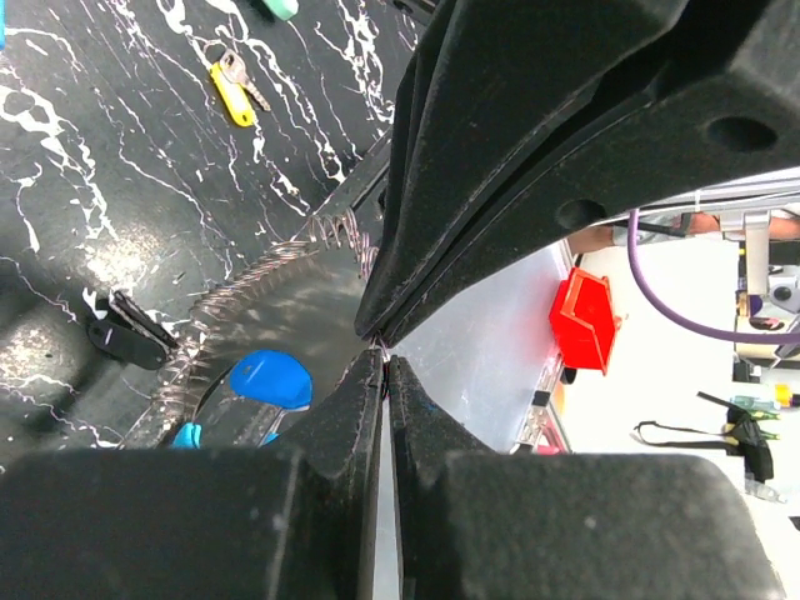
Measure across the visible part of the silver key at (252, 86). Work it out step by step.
True span ≈ 4.8 cm
Edges: (223, 57), (268, 102)
Apparent span = √((268 − 223)² + (102 − 57)²) = 64 px
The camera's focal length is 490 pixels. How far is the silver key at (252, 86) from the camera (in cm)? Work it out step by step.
Distance from the camera = focal length × true span / apparent span = 490 × 4.8 / 64 = 36.8 cm
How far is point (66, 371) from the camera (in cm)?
29.0
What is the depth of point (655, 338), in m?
2.568
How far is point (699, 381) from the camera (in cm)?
235.7
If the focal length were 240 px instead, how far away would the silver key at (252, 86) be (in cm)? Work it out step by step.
Distance from the camera = focal length × true span / apparent span = 240 × 4.8 / 64 = 18.0 cm
